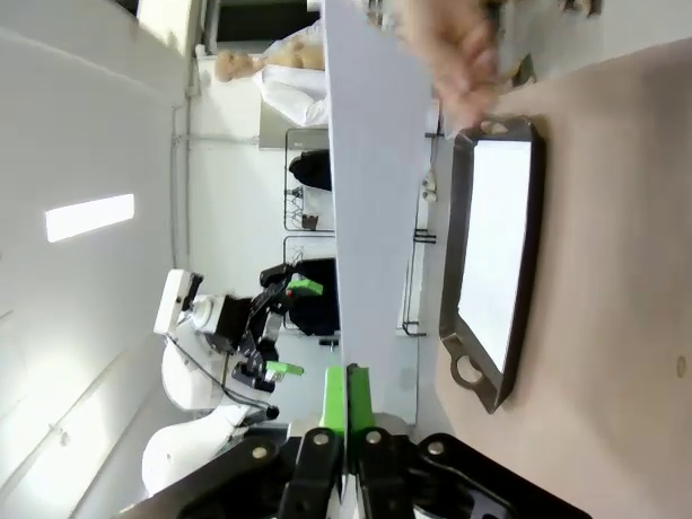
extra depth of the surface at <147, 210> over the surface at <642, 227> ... 10.1 feet
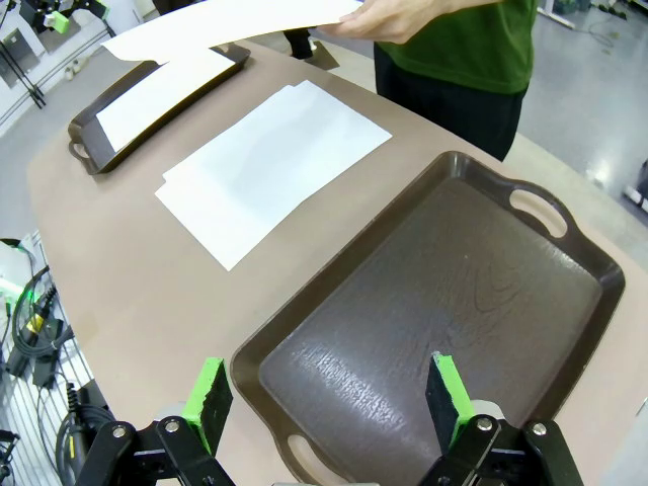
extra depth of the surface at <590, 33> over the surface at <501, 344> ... 5.2 feet
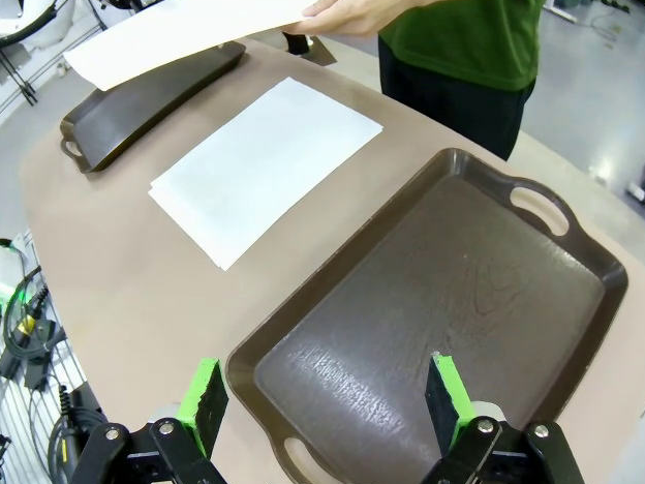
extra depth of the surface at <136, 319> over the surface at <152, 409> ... 0.2 feet
